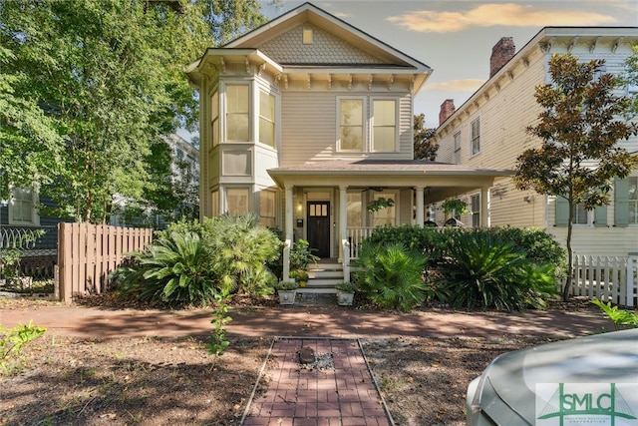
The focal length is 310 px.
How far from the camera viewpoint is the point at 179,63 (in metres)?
14.9

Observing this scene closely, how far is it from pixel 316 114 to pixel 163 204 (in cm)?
798

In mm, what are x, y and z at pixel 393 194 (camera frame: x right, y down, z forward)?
(2782, -710, 11445)

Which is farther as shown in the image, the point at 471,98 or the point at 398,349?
the point at 471,98

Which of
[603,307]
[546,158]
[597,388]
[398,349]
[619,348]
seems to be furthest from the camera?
[546,158]

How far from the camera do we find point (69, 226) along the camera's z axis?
6871 millimetres

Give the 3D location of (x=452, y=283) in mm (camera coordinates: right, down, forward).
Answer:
(3097, 1647, 7109)

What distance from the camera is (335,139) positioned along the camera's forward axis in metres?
11.4

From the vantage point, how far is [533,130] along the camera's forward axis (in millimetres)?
8258

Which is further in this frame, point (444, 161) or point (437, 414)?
point (444, 161)

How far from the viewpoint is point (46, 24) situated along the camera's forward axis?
8.00 meters

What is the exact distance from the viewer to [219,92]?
10.3m

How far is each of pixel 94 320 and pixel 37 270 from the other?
18.6ft

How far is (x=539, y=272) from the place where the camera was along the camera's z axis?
6.86 meters

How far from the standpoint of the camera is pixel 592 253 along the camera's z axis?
35.8ft

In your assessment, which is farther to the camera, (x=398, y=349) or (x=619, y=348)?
(x=398, y=349)

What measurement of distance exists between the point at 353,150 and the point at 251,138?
3.78 meters

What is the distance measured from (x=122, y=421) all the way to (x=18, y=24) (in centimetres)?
1021

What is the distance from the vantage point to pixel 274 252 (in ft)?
26.5

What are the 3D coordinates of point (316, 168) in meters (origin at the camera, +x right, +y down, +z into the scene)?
(-0.08, -1.40, 9.52)

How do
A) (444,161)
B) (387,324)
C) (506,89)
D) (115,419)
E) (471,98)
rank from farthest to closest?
(444,161)
(471,98)
(506,89)
(387,324)
(115,419)

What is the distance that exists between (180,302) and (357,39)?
10659mm

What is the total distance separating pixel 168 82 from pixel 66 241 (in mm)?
6960
